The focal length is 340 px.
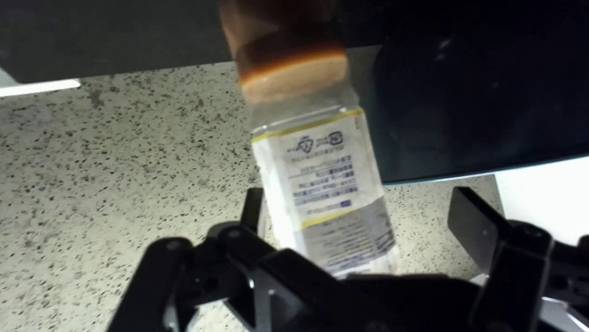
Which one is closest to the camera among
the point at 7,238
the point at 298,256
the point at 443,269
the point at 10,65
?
the point at 298,256

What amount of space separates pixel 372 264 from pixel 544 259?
6.0cm

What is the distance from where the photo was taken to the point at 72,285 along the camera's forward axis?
289 mm

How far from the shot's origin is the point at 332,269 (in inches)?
5.39

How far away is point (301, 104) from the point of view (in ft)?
0.467

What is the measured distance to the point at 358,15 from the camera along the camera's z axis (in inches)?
10.65

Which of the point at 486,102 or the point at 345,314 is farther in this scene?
the point at 486,102

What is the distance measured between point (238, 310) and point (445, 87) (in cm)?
17.8

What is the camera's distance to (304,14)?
14.6cm

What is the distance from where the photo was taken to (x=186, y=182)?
33.1cm

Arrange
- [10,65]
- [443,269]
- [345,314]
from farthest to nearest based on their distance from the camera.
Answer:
[443,269]
[10,65]
[345,314]

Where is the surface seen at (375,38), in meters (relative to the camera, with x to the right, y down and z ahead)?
(0.080, -0.125, 0.336)

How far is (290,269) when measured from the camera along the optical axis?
9.0cm

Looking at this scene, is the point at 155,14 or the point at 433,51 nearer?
the point at 155,14

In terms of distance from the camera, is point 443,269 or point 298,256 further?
point 443,269

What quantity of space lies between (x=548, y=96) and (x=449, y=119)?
0.048 m

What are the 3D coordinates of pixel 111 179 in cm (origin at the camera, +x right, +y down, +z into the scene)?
(-16.5, 1.2, 30.8)

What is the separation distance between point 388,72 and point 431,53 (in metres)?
0.038

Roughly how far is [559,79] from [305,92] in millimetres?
134

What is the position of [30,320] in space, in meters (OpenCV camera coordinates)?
(-0.213, 0.124, 0.276)

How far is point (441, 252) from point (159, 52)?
39.9 centimetres

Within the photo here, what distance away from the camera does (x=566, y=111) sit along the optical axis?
16.8cm

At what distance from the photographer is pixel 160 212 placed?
0.320m
